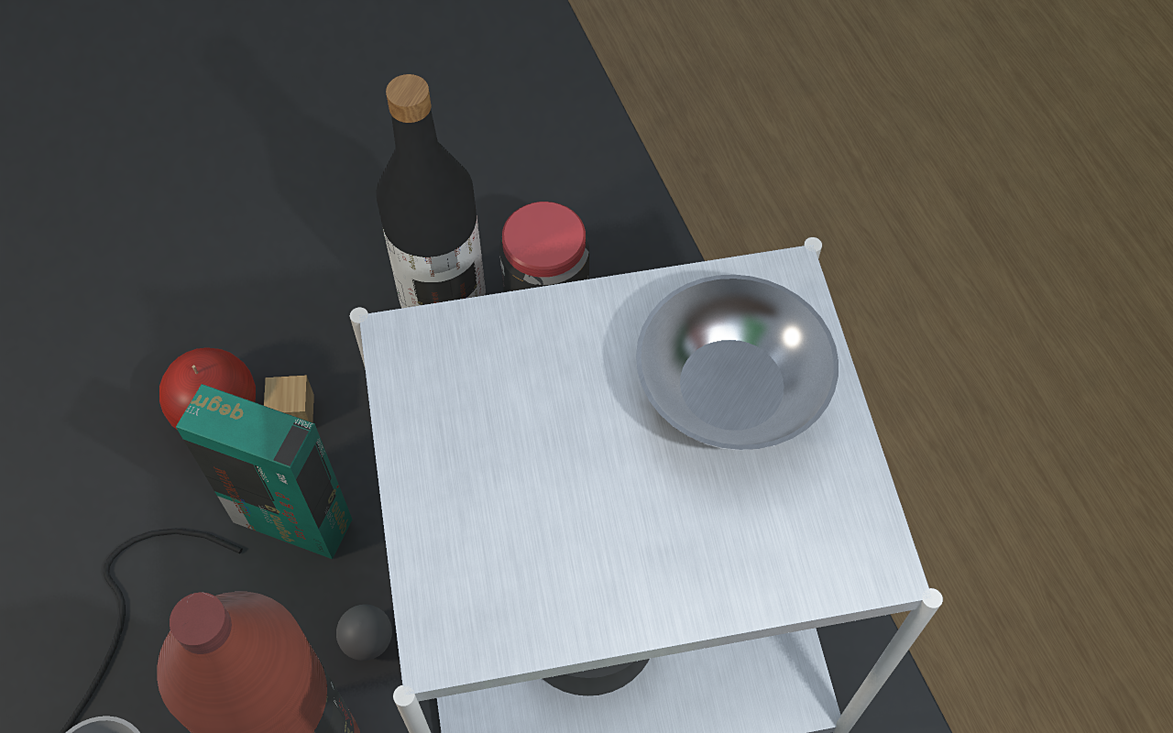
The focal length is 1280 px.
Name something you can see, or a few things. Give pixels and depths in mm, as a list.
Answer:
- bottle (427, 206): 973 mm

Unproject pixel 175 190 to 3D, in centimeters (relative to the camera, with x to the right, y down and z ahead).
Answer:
(-39.6, -17.0, 123.6)

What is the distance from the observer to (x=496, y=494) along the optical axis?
2.471 ft

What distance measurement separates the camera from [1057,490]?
1764 millimetres

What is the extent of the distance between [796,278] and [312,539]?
446 mm

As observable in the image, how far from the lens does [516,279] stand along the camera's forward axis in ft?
3.568

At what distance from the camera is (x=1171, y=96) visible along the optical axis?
2118 millimetres

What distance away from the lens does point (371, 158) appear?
4.118 ft

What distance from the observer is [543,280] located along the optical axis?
3.540 feet

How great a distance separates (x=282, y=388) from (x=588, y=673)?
36.4 cm

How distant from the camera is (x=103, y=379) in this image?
113.2 cm

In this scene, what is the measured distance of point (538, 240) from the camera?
1.078m

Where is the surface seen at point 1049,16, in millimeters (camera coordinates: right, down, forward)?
(797, -601, 2207)

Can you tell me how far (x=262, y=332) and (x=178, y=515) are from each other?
185mm

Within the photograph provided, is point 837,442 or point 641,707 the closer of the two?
point 837,442

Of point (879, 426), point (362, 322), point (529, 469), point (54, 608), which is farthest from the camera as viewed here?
point (879, 426)

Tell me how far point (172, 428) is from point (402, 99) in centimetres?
39.2

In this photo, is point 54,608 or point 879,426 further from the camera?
point 879,426
